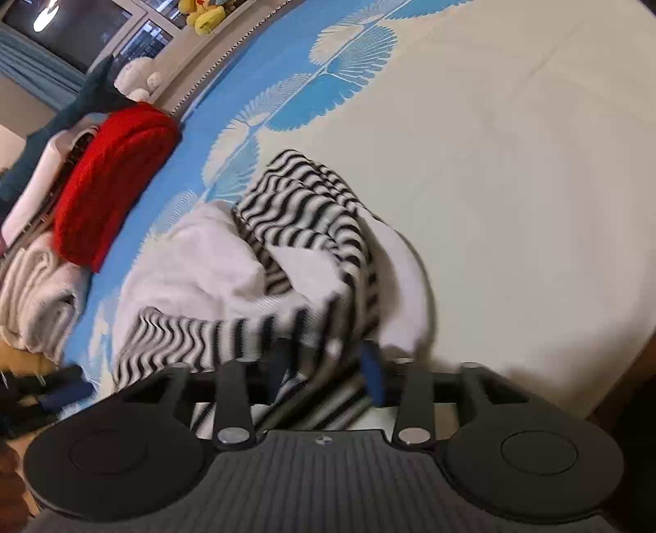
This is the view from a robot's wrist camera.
1. Is the spot at (x=96, y=360) further away from the camera than the spot at (x=432, y=334)?
Yep.
2. Given the spot at (x=466, y=306) and the spot at (x=344, y=152), return the one closer to the camera.
spot at (x=466, y=306)
3. What's the range from the camera to the spot at (x=507, y=184)? I need it in metres. A rough figure will do.
0.21
4. Is the spot at (x=363, y=148) more remote from the camera than the spot at (x=448, y=284)?
Yep.
5. Roughly how far is the spot at (x=432, y=334) from the spot at (x=448, y=284) in the actual scene? I need it in metres. A rough figure will do.
0.04
